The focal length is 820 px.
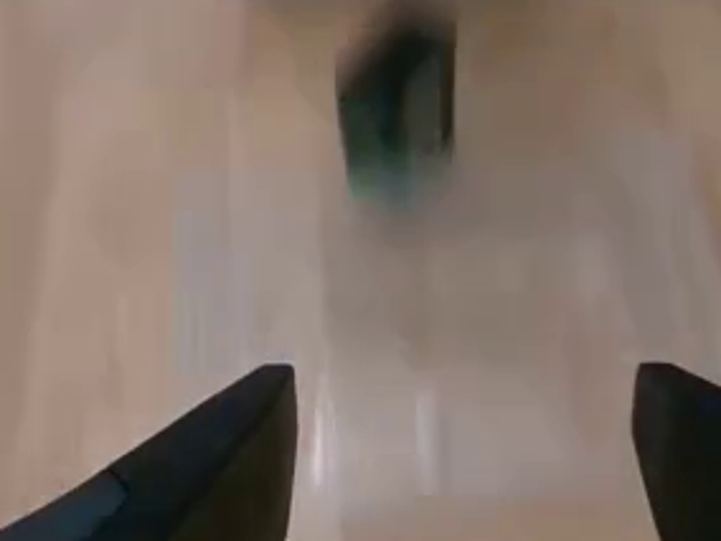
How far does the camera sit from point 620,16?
1.495 ft

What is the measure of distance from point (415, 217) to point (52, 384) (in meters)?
0.184

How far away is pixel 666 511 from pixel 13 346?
348mm

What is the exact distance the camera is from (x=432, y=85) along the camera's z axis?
0.386m

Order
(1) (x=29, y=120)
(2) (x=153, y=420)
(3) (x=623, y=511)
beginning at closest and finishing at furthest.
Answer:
(3) (x=623, y=511) → (2) (x=153, y=420) → (1) (x=29, y=120)

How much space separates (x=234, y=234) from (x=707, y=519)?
1.105 feet

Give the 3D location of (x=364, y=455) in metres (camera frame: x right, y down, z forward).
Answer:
(0.002, 0.078, 0.346)

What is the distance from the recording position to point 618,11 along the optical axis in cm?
45.8

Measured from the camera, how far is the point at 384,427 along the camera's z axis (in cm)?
35.1

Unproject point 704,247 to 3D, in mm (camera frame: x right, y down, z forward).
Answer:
(161, -11, 381)

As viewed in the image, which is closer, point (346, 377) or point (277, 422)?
point (277, 422)

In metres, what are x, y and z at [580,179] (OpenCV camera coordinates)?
(0.109, -0.045, 0.405)

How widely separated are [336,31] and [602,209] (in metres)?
0.183

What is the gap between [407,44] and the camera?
38.1 centimetres

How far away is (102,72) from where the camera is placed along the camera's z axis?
18.24 inches

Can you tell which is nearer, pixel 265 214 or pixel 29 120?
pixel 265 214

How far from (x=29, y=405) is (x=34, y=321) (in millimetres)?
42

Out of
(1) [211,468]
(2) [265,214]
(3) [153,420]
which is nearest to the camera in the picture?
(1) [211,468]

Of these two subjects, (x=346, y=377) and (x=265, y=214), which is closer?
(x=346, y=377)

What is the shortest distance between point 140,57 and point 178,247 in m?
0.132

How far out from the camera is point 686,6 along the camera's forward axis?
45.6 centimetres

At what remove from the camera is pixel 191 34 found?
18.63 inches

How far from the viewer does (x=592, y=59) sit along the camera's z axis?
1.452ft
